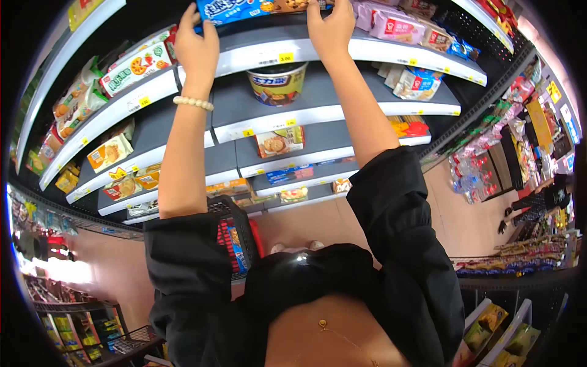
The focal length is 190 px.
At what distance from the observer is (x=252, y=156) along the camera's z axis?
69.0 centimetres

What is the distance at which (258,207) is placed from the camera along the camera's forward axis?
129.8cm

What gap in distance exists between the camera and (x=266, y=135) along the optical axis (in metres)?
0.607

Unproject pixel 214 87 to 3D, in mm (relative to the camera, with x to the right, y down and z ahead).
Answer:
(-250, -294, 467)

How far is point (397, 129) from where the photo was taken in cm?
65.7

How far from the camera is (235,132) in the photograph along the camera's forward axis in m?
0.433

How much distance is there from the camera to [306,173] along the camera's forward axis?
0.920 m

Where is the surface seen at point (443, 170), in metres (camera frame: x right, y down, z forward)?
(1.566, -0.173, 1.610)

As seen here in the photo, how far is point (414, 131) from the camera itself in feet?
2.362

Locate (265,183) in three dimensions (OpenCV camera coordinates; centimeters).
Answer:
(-16.1, -1.6, 92.4)

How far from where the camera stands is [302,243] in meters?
1.332

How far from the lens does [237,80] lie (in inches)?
18.83
